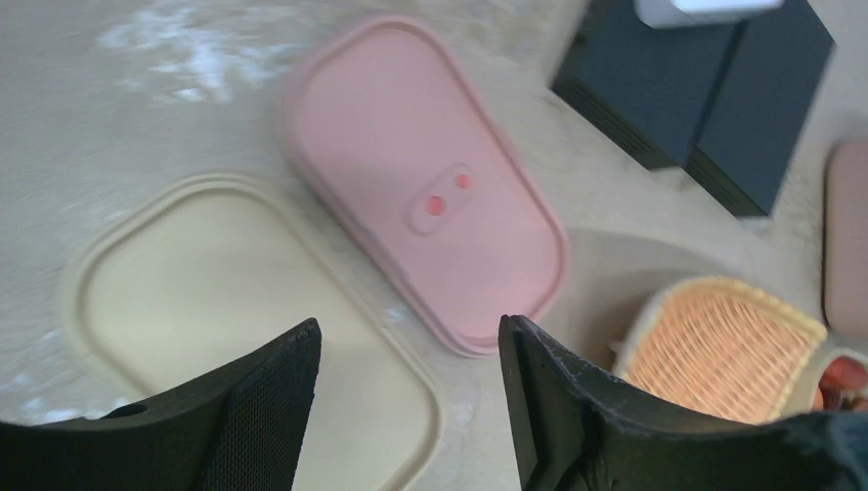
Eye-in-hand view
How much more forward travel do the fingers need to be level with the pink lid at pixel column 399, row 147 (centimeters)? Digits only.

10.6

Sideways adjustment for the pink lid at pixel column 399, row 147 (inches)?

0.5 to the left

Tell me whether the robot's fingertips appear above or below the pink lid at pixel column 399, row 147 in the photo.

below

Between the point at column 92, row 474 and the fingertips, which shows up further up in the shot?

the fingertips

